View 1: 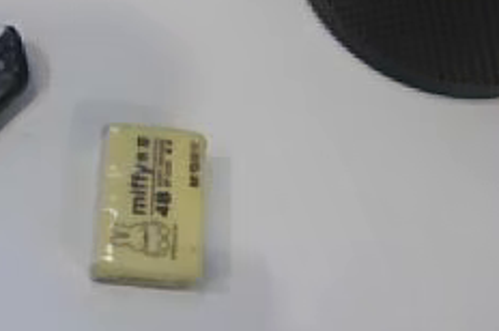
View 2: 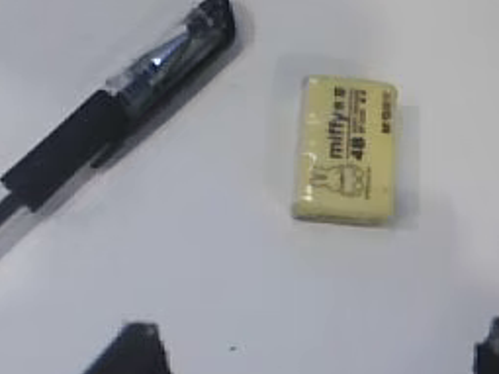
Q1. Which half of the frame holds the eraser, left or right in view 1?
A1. Left

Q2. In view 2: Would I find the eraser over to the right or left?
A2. Right

